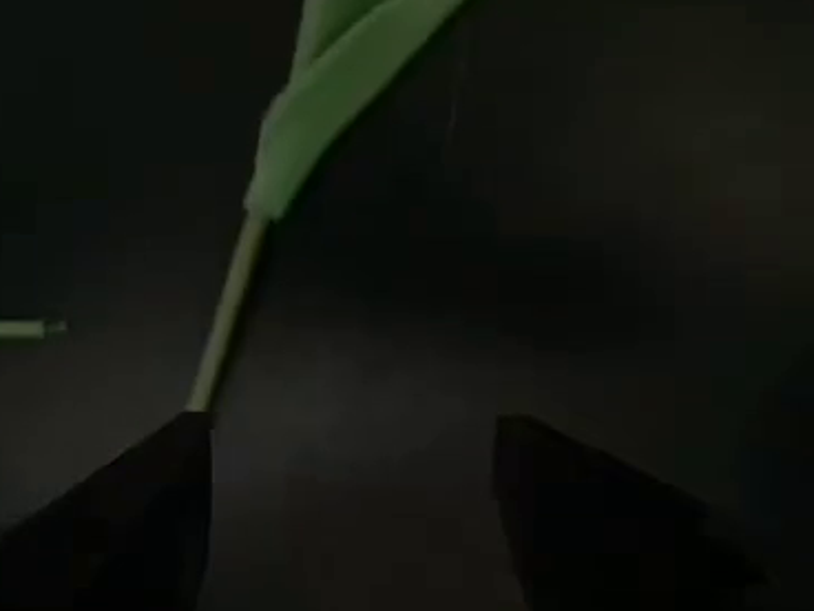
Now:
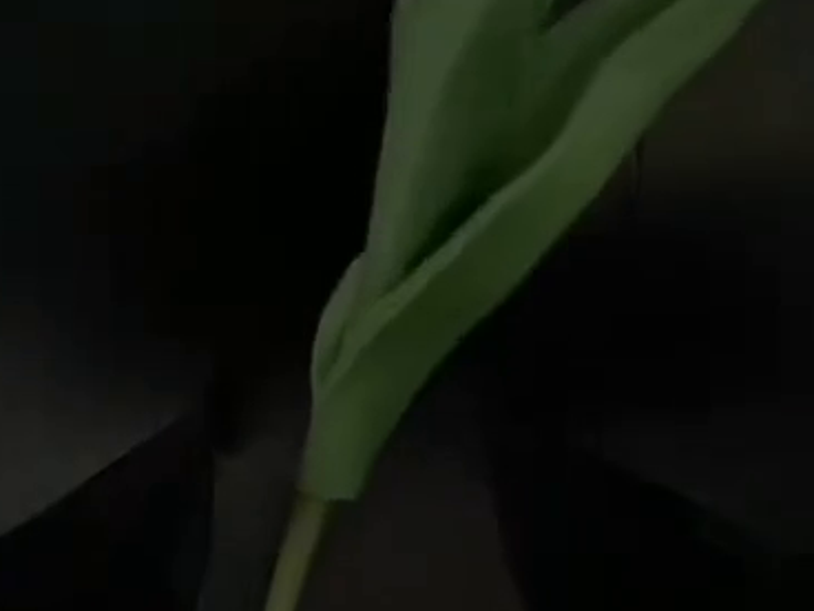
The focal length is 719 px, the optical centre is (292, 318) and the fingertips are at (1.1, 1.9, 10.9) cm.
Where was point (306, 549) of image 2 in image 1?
[252, 244]
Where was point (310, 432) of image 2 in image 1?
[254, 176]
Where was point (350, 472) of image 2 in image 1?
[281, 195]
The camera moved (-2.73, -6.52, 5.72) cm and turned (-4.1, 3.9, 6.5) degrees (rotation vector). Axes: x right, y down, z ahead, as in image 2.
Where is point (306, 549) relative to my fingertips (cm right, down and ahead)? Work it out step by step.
Same point in image 1: (252, 244)
Lens distortion: small
Without the rotation = (252, 244) rotated by (4.1, -3.9, -6.5) degrees = (191, 199)
Parallax in y = 199 - 549 = -350 px
Pixels from centre = 199 - 318 = -119 px
Depth = (focal length * move down - pixels from centre * move ahead) / parallax = (719 * (-6.52) - (-119) * 5.72) / (-350) = (-4687.88 - (-680.68)) / (-350) = -4007.2 / (-350) = 11.4 cm
Right of the camera = (x - centre x) * depth / focal length = (306 - 292) * 11.4 / 719 = 0.2 cm
Down from the camera = (y - centre y) * depth / focal length = (549 - 318) * 11.4 / 719 = 3.7 cm
Offset = (right, down, depth) - fingertips = (0.2, 3.7, 11.4) - (1.1, 1.9, 10.9) = (-0.9, 1.8, 0.5) cm
Would closing now pinch that exact spot? no
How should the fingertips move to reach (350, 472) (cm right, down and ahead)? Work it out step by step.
Same point in image 1: (281, 195)
Lens distortion: small
Without the rotation = (281, 195) rotated by (4.1, -3.9, -6.5) degrees = (214, 146)
Parallax in y = 146 - 472 = -326 px
Pixels from centre = 146 - 318 = -172 px
Depth = (focal length * move down - pixels from centre * move ahead) / parallax = (719 * (-6.52) - (-172) * 5.72) / (-326) = (-4687.88 - (-983.84)) / (-326) = -3704.04 / (-326) = 11.4 cm
Right of the camera = (x - centre x) * depth / focal length = (350 - 292) * 11.4 / 719 = 0.9 cm
Down from the camera = (y - centre y) * depth / focal length = (472 - 318) * 11.4 / 719 = 2.4 cm
Offset = (right, down, depth) - fingertips = (0.9, 2.4, 11.4) - (1.1, 1.9, 10.9) = (-0.2, 0.5, 0.5) cm
Would closing now pinch that exact spot? yes
